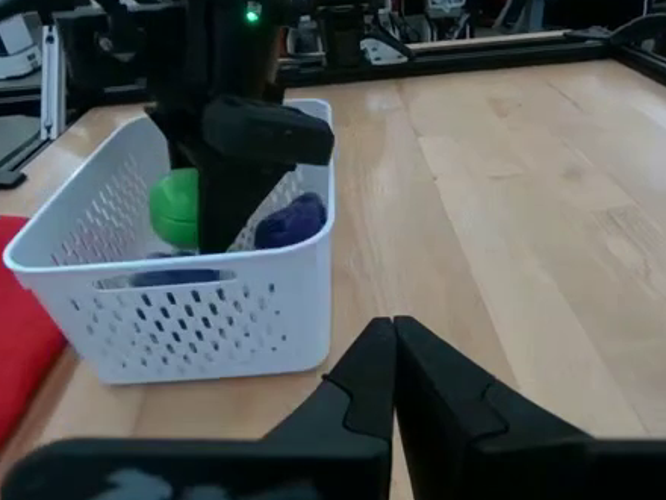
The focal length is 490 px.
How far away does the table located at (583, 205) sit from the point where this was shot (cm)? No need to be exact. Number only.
35
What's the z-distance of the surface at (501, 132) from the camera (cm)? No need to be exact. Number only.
47
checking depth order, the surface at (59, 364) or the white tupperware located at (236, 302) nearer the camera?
white tupperware located at (236, 302)
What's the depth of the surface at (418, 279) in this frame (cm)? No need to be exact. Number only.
30
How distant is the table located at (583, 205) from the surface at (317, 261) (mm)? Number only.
239
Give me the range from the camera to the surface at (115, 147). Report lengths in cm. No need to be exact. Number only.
32
